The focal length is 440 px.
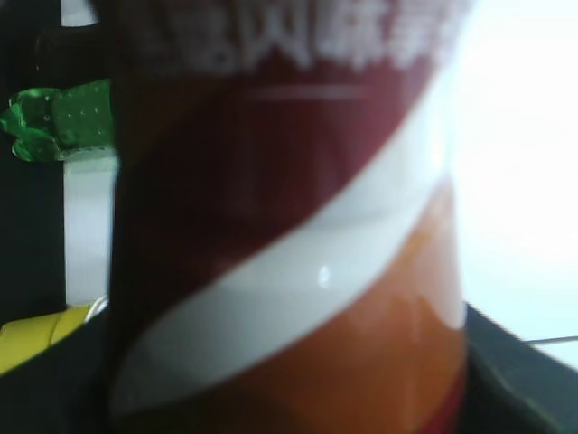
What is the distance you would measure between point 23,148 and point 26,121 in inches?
0.98

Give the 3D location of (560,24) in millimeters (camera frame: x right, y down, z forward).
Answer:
(264, -172, 438)

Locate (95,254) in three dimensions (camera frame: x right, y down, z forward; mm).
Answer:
(-197, 54, 449)

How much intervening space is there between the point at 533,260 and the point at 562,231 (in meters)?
0.04

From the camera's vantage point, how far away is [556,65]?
17.19 inches

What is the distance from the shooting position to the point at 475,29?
0.44 m

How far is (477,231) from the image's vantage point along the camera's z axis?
446mm

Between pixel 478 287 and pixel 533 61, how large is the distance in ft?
0.75

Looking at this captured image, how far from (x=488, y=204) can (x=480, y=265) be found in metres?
0.06

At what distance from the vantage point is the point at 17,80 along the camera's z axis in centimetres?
41.5

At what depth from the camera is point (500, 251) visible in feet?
1.46

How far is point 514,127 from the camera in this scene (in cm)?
44.0

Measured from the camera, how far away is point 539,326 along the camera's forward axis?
1.449 feet

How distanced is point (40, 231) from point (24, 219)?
0.062ft

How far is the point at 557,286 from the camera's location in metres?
0.44

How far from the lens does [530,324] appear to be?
0.44 meters

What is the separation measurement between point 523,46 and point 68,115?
43.0 centimetres

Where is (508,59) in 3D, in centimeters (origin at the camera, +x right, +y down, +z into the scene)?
(21.4, -13.9, 44.0)
